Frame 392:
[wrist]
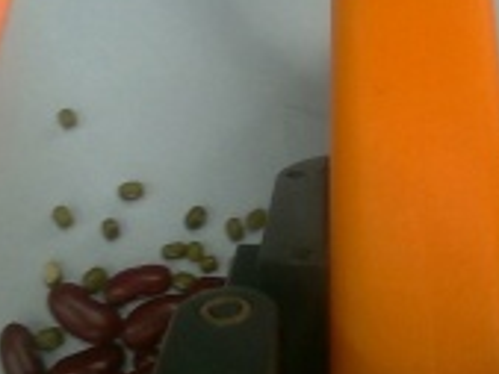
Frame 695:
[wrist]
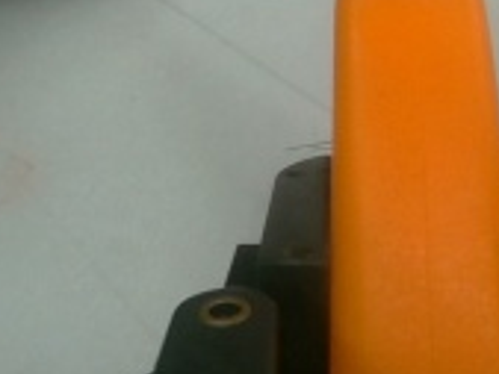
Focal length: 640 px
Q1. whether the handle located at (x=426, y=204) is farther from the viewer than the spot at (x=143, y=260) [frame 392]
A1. No

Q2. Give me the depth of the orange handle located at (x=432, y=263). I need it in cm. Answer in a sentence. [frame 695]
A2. The depth is 7.4 cm.

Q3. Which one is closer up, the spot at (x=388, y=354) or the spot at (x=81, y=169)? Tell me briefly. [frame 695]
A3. Going with the spot at (x=388, y=354).

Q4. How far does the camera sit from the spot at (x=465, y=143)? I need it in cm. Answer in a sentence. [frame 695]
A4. The depth is 7.9 cm.

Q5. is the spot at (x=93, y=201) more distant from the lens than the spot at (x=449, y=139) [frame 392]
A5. Yes

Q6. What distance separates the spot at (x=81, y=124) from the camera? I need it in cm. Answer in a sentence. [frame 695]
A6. It's roughly 25.6 cm from the lens.

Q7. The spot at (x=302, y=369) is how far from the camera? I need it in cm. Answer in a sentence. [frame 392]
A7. It's about 7.9 cm away.

